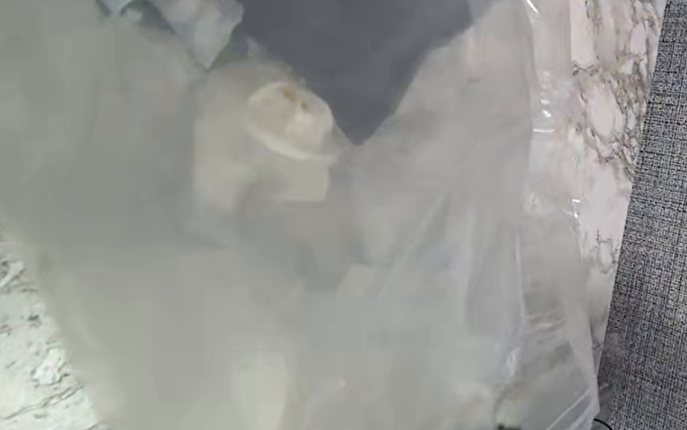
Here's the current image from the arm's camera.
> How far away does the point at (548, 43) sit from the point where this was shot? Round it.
The camera is 0.47 meters from the point at (548, 43).
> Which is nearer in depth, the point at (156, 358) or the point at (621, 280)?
The point at (156, 358), it seems.
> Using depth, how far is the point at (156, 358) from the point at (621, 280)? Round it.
About 0.66 meters apart.
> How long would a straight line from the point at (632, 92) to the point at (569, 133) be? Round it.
Straight line: 0.17 meters.
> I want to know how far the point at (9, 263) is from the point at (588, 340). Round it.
It's about 0.60 meters.
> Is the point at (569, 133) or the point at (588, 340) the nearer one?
The point at (569, 133) is nearer.
